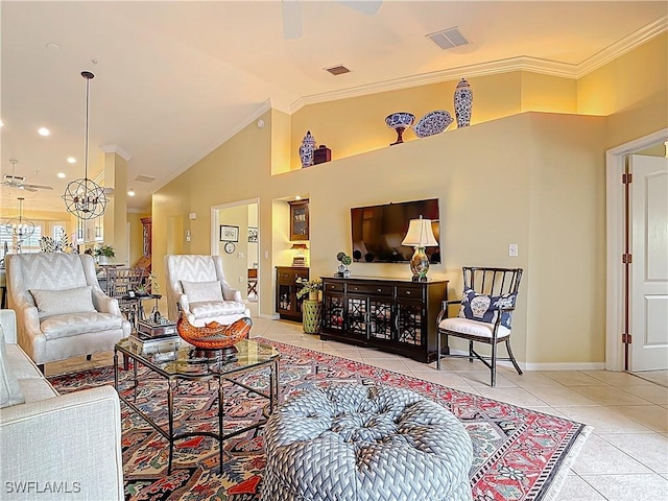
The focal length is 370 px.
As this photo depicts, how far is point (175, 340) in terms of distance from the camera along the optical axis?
8.25ft

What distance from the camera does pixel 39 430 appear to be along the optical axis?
3.48 ft

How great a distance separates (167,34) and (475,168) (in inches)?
151

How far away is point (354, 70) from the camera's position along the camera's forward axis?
4770mm

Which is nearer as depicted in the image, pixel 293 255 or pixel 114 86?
pixel 114 86

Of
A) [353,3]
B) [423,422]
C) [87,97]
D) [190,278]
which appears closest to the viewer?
[423,422]

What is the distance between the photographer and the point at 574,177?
3555mm

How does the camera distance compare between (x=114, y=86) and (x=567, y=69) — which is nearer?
(x=567, y=69)

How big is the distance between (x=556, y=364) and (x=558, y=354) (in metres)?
0.10

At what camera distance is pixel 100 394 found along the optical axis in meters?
1.16

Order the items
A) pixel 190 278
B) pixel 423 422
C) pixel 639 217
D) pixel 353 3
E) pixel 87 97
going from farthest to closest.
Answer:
pixel 87 97
pixel 190 278
pixel 639 217
pixel 353 3
pixel 423 422

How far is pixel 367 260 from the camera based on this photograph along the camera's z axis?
4812 millimetres

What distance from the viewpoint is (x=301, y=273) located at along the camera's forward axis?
5.93 m

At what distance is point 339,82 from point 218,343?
169 inches

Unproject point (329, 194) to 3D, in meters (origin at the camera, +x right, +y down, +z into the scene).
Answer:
(-0.07, -0.80, 5.36)

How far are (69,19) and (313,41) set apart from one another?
2670 mm

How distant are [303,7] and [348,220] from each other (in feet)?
8.29

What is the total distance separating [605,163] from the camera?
352 cm

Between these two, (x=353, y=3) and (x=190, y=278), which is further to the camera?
(x=190, y=278)

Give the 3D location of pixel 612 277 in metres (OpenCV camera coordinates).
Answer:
(2.59, 0.25, 3.48)

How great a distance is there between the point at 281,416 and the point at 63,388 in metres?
2.45

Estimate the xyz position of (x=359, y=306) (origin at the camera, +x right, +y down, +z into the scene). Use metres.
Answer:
(0.30, 0.66, 4.41)

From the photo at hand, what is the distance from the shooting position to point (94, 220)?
8031 mm
